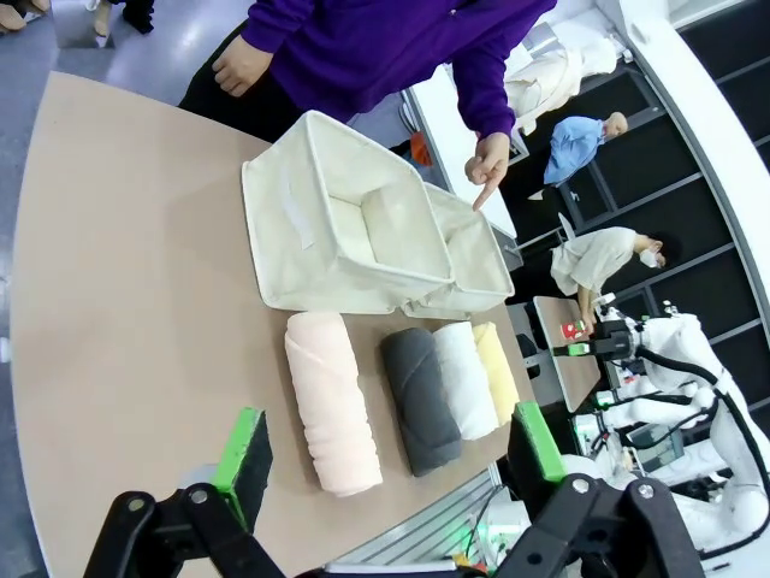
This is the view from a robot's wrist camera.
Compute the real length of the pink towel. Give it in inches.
8
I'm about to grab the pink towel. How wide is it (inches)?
3
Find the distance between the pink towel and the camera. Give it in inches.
19
